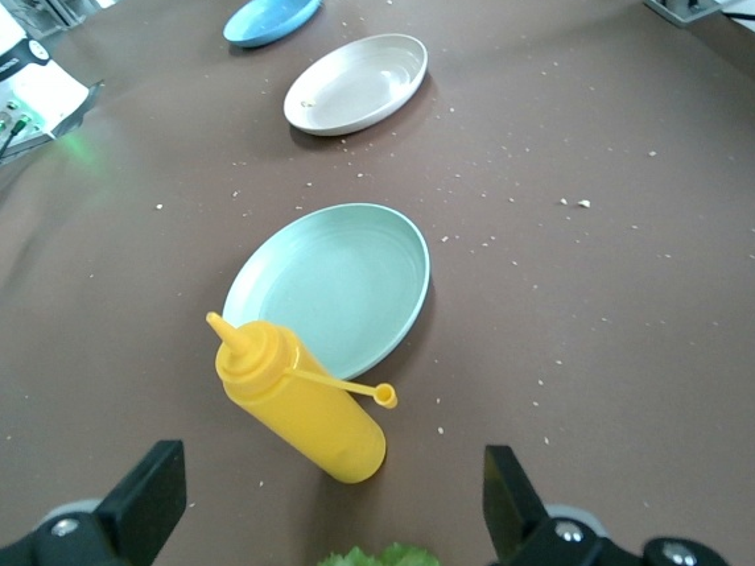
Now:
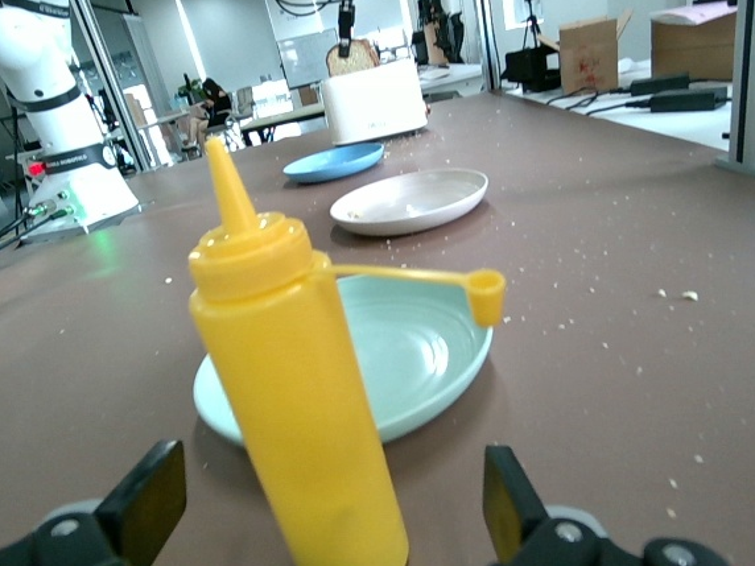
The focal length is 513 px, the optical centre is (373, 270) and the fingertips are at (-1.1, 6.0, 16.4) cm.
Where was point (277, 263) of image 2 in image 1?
[274, 372]
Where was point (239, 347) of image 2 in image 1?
[265, 414]
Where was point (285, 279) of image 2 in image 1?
[281, 378]
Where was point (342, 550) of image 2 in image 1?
[346, 464]
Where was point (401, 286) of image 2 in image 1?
[360, 215]
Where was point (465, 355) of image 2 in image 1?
[414, 284]
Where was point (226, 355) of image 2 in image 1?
[259, 416]
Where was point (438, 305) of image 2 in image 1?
[390, 231]
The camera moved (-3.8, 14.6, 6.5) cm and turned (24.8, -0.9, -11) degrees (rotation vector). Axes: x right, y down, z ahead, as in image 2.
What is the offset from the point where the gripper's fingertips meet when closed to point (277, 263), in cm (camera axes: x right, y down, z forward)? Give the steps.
Match in image 1: (274, 372)
Lens distortion: small
Corrected for the turn = (274, 372) rotated by (-24.8, 0.9, 11) degrees = (218, 614)
Shift in y = 614 - 263 = 351 px
Pixels from centre = 614 - 270 = 344 px
Depth = (focal length * move down - pixels from centre * move ahead) / shift = (513 * 14.6 - 344 * 6.5) / 351 = (7489.8 - 2236) / 351 = 5253.8 / 351 = 15.0 cm
Right of the camera = (x - centre x) * depth / focal length = (277 - 373) * 15.0 / 513 = -2.8 cm
Down from the camera = (y - centre y) * depth / focal length = (263 - 270) * 15.0 / 513 = -0.2 cm
Offset = (right, down, depth) - fingertips = (-2.8, -0.2, 15.0) - (-1.1, 6.0, 16.4) = (-1.7, -6.2, -1.4) cm
Between the fingers? no
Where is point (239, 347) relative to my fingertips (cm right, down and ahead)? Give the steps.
Match in image 1: (265, 414)
Lens distortion: small
Corrected for the turn = (265, 414) rotated by (-24.8, 0.9, 11) degrees = (191, 672)
Shift in y = 672 - 347 = 325 px
Pixels from centre = 672 - 270 = 402 px
Depth = (focal length * move down - pixels from centre * move ahead) / shift = (513 * 14.6 - 402 * 6.5) / 325 = (7489.8 - 2613) / 325 = 4876.8 / 325 = 15.0 cm
Right of the camera = (x - centre x) * depth / focal length = (239 - 373) * 15.0 / 513 = -3.9 cm
Down from the camera = (y - centre y) * depth / focal length = (347 - 270) * 15.0 / 513 = 2.3 cm
Offset = (right, down, depth) - fingertips = (-3.9, 2.3, 15.0) - (-1.1, 6.0, 16.4) = (-2.8, -3.7, -1.4) cm
Between the fingers? no
